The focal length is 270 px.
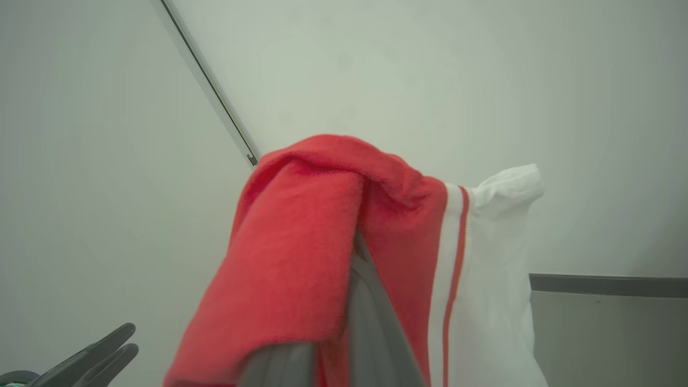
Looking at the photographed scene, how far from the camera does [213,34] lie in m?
0.582

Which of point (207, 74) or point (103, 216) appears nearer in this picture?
point (103, 216)

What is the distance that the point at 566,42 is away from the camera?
321mm

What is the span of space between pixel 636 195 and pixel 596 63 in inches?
8.41

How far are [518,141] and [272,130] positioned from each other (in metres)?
0.551

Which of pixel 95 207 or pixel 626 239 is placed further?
pixel 95 207

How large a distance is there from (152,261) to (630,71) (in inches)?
33.32

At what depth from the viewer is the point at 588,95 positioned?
339 millimetres

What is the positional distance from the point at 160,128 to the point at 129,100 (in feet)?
0.250

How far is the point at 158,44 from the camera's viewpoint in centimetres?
55.1

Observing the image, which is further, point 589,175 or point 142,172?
point 142,172

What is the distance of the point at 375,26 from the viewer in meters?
0.421

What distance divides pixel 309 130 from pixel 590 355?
27.75 inches

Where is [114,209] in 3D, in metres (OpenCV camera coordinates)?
(-0.467, -0.011, 0.503)

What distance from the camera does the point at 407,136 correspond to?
50.7cm

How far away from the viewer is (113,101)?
50.6 centimetres

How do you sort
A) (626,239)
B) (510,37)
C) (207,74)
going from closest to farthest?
(510,37) → (626,239) → (207,74)

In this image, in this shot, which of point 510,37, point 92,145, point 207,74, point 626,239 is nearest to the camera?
point 510,37

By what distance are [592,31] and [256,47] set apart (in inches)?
22.66

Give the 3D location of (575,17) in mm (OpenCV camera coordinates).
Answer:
(283, -245, 302)

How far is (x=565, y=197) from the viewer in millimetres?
429

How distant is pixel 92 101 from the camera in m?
0.489

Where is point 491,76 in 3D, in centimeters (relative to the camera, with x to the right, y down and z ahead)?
(21.7, -20.8, 38.4)
